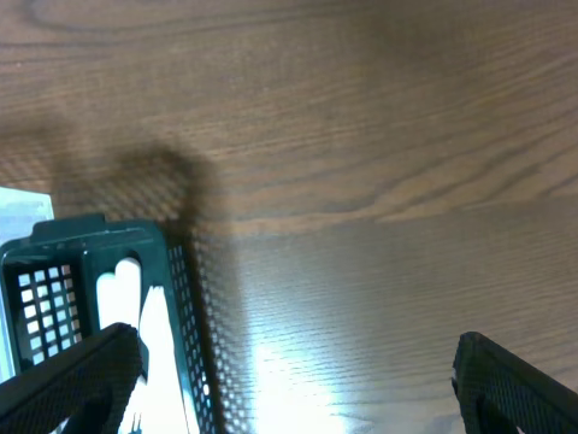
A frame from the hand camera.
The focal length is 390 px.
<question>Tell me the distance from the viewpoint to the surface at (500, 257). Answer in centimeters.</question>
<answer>Maybe 34.3 cm.</answer>
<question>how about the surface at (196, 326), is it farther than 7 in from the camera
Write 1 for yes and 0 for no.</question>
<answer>1</answer>
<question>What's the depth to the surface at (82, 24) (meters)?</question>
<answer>About 0.365 m from the camera.</answer>
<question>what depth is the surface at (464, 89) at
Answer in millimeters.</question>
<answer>Approximately 342 mm.</answer>
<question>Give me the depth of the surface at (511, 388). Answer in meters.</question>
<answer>I'd say 0.072 m.</answer>
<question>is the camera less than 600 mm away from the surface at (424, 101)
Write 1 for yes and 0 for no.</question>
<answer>1</answer>
